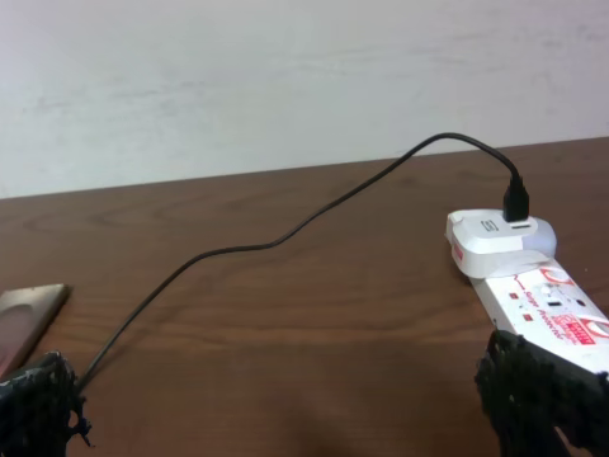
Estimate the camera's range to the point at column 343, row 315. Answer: 13.5 inches from the camera.
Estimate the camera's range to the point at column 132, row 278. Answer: 16.4 inches from the camera.
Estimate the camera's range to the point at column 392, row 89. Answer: 21.9 inches from the camera.
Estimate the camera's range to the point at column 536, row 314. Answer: 11.6 inches from the camera.
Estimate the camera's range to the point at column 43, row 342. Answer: 13.8 inches from the camera.
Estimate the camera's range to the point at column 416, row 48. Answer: 20.8 inches from the camera.
